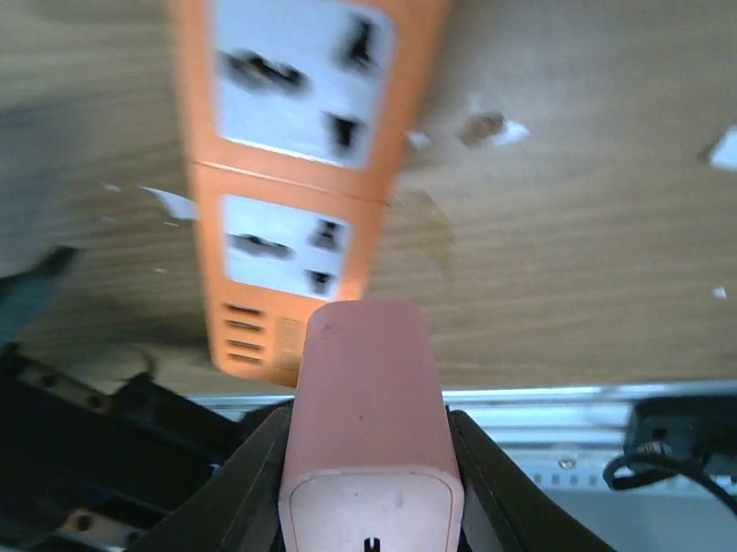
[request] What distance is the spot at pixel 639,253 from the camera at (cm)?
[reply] 15 centimeters
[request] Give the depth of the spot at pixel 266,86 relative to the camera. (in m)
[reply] 0.09 meters
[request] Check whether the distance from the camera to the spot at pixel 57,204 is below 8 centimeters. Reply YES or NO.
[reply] NO
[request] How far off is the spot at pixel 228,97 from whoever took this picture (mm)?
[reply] 94 millimeters
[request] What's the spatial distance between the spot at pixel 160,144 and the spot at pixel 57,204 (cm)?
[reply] 6 centimeters
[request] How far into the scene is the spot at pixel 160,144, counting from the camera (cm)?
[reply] 14 centimeters
